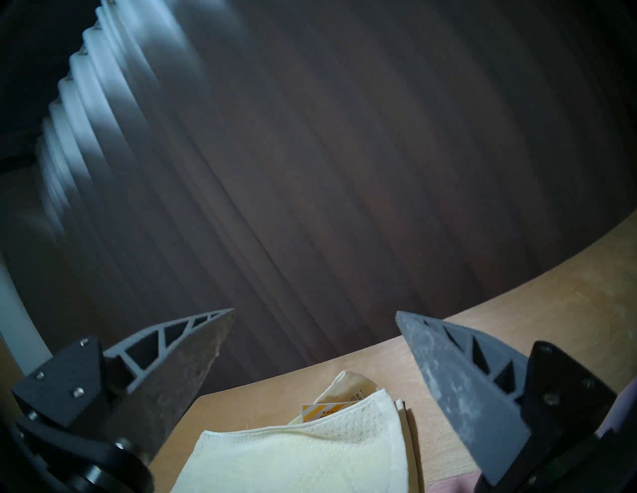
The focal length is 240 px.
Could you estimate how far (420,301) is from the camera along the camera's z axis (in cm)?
93.3

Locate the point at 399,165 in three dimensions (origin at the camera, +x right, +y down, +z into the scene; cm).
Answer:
(28.6, -26.7, 79.5)

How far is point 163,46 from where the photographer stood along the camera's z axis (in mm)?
907

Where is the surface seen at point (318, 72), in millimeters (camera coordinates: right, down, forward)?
(13, -588, 771)

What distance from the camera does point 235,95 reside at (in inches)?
34.97

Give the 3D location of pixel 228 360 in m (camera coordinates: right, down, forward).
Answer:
(-0.497, 0.668, 1.327)

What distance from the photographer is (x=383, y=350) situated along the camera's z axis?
0.391m

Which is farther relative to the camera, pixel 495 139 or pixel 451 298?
pixel 451 298

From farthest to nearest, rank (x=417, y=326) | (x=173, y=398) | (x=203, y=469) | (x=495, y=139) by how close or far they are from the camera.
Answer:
(x=495, y=139)
(x=203, y=469)
(x=417, y=326)
(x=173, y=398)

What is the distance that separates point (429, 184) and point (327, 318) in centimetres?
68.8

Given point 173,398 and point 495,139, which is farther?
point 495,139

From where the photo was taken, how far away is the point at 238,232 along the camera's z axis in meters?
1.056

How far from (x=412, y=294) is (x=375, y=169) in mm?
500

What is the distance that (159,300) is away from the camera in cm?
135.1

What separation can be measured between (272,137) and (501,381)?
970 mm

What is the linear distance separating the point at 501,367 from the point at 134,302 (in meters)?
1.881

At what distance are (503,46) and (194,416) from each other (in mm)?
1369

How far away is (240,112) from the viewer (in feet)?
2.964

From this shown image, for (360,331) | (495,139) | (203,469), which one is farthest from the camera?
(360,331)

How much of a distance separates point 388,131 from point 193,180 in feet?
2.728

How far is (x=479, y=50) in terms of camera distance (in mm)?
600

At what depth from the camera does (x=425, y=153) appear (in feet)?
2.488

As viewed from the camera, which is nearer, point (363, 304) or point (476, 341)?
point (476, 341)
